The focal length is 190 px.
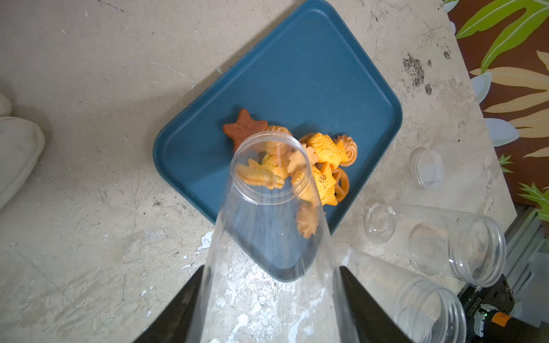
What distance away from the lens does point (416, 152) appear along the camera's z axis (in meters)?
0.331

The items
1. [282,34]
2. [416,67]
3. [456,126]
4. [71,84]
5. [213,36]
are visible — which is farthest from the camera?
[456,126]

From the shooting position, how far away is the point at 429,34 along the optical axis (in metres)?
0.364

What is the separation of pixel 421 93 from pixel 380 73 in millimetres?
114

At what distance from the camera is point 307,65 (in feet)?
0.866

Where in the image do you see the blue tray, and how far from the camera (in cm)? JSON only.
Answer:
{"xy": [312, 74], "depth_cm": 26.5}

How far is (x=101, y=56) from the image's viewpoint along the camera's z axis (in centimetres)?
18.9

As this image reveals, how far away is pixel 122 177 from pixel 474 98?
620 mm

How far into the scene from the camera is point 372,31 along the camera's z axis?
0.314 meters

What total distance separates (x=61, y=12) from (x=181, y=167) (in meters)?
0.173

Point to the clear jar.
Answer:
[261, 237]

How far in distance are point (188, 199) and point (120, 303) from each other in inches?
4.26

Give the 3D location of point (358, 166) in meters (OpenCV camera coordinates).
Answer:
(0.125, -0.004, 0.282)

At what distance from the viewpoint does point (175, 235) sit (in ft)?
0.657

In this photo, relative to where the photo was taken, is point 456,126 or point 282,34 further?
point 456,126

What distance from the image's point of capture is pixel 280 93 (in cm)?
24.7

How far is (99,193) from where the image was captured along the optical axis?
0.595 feet

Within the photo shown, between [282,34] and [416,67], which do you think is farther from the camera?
[416,67]

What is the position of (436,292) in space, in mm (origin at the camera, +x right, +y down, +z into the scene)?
(133, 93, 155)
